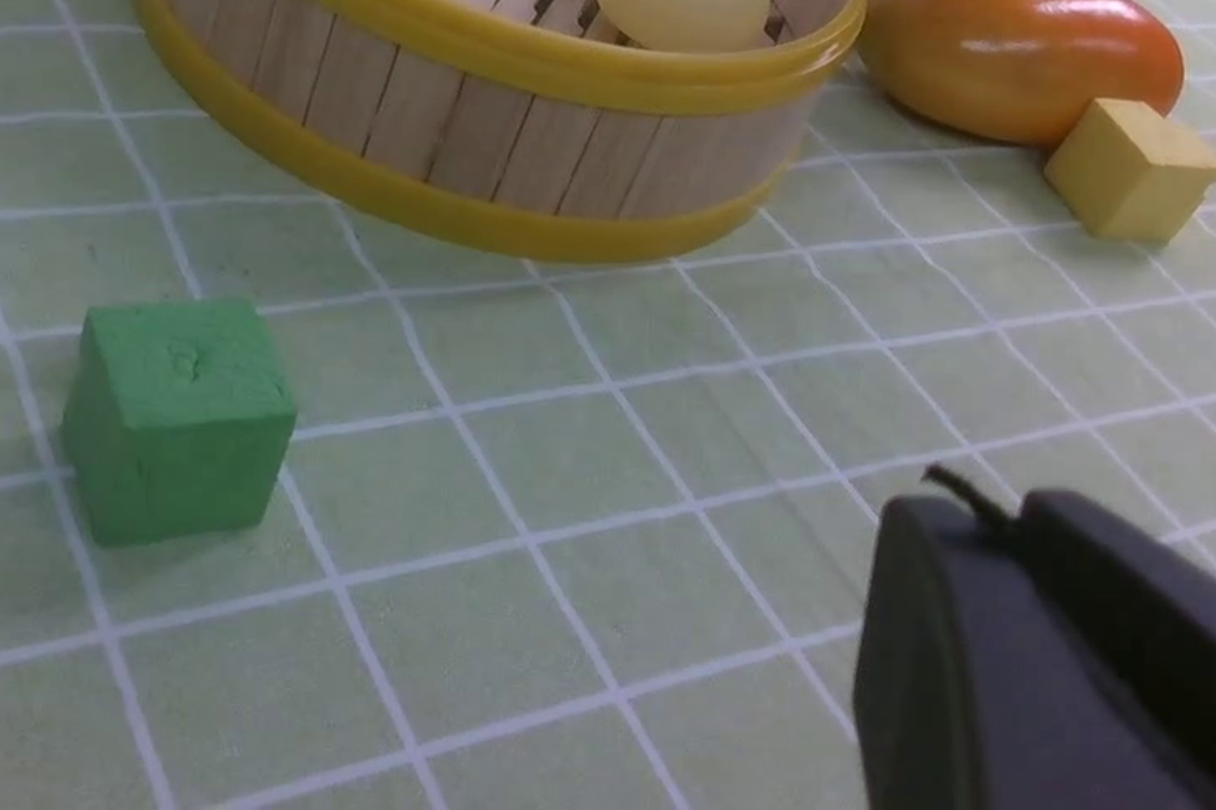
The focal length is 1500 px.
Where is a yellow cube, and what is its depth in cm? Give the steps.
Location: (1135, 168)
Opposite edges: (1073, 130), (1188, 217)
Size in pixels = √((1188 − 1073)² + (217 − 130)²) = 144 px
Physical size ≈ 4.7 cm
Depth = focal length × physical size ÷ size in pixels = 1500 × 4.7 ÷ 144 = 49.0 cm
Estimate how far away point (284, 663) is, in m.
0.281
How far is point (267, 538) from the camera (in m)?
0.303
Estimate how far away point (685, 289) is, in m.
0.408
